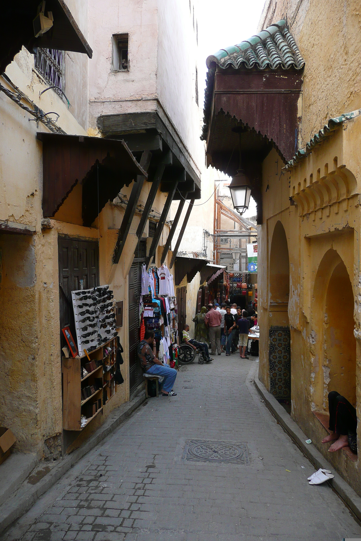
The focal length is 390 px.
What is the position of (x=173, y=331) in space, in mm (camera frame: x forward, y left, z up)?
(11648, 213, -1824)

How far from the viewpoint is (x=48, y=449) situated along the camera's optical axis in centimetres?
460

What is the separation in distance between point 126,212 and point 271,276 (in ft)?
12.4

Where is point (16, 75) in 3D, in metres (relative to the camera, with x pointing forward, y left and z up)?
(4.02, 1.69, 2.01)

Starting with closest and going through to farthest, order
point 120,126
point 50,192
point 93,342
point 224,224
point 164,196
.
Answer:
1. point 50,192
2. point 93,342
3. point 120,126
4. point 164,196
5. point 224,224

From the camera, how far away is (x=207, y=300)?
22516 mm

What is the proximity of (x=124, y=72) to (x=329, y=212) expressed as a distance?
15.4 feet

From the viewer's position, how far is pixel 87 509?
391cm

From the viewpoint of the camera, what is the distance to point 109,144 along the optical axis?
15.0ft

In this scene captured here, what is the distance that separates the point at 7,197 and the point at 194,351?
32.2 ft

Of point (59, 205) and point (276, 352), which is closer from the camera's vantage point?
point (59, 205)

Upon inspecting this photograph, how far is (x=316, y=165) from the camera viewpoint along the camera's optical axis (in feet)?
15.8

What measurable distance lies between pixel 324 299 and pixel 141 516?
3.59m

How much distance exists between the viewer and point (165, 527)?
364cm

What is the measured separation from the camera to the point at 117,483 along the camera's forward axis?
4.49 m

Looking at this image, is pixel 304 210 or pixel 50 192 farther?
pixel 304 210

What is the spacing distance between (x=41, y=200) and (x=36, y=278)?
93cm

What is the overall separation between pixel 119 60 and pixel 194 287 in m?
12.1

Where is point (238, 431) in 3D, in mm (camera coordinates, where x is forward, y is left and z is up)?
(6367, -950, -2623)

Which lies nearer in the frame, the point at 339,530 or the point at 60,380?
the point at 339,530

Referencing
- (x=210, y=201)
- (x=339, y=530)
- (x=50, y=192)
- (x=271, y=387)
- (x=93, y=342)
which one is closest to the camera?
(x=339, y=530)

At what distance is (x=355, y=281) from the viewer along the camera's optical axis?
13.2 feet

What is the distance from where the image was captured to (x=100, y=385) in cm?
564
